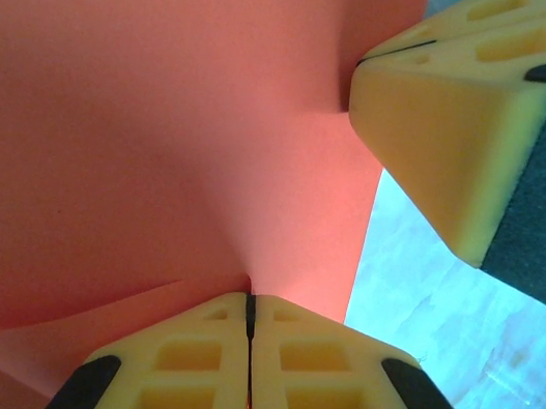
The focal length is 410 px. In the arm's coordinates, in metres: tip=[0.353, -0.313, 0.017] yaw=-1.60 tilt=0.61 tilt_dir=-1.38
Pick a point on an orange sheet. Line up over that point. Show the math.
Orange sheet: at (138, 134)
Where the gripper would land: (245, 308)
Gap right in the image: about -0.022 m
Gap up in the image: about 0.045 m
Image right, in the arm's axes = (cos(yaw), sin(yaw)) = (cos(-1.60), sin(-1.60)) = (-0.029, -1.000)
Image up, in the arm's axes = (-sin(yaw), cos(yaw)) = (1.000, -0.029)
Move = gap right * image right + gap up * image up = -0.022 * (-0.029, -1.000) + 0.045 * (1.000, -0.029) = (0.046, 0.021) m
Target = tip + move = (0.353, -0.313) + (0.046, 0.021) = (0.399, -0.292) m
Length of the move = sqrt(0.046^2 + 0.021^2) = 0.051 m
Lined up already (within 0.02 m)? 0.051 >= 0.02, so no
